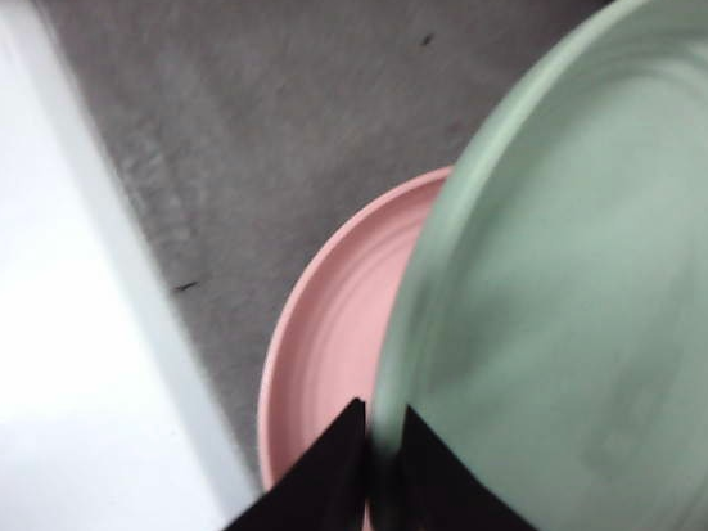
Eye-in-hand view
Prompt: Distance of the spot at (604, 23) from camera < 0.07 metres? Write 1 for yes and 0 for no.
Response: 0

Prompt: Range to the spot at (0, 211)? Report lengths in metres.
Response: About 0.242 metres from the camera.

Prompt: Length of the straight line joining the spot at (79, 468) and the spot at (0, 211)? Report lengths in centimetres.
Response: Best guess: 10.8 centimetres.

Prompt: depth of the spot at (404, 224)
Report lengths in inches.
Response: About 10.0 inches.

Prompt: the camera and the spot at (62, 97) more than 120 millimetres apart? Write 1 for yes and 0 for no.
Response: 1

